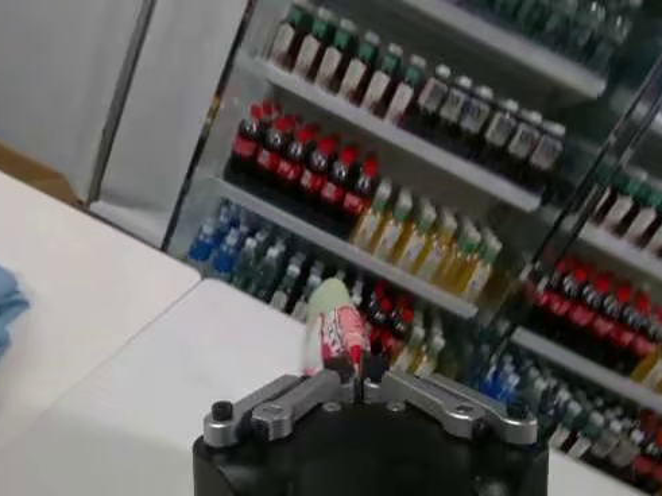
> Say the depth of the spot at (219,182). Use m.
approximately 1.316 metres
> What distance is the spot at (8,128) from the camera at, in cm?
approximately 203.9 centimetres
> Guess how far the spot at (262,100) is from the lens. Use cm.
approximately 147.4 centimetres
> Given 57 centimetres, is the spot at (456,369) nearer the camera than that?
no
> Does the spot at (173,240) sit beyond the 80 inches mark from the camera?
no
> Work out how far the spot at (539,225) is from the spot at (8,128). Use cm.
approximately 227.6 centimetres
